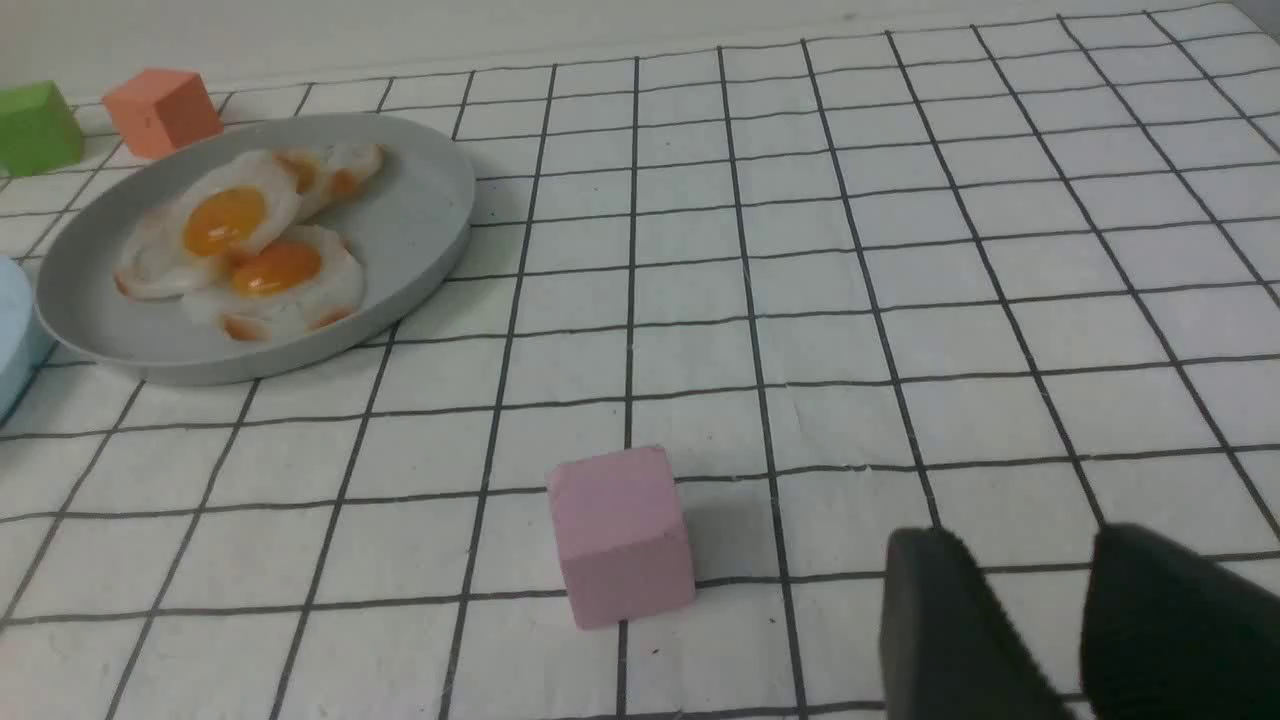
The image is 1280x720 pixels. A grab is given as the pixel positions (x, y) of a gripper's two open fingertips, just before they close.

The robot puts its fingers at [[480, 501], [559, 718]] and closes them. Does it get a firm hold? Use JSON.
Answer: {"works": false, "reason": "slips"}

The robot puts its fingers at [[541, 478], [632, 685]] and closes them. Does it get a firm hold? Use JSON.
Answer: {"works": true}

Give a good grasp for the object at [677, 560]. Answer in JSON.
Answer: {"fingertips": [[528, 577], [720, 538]]}

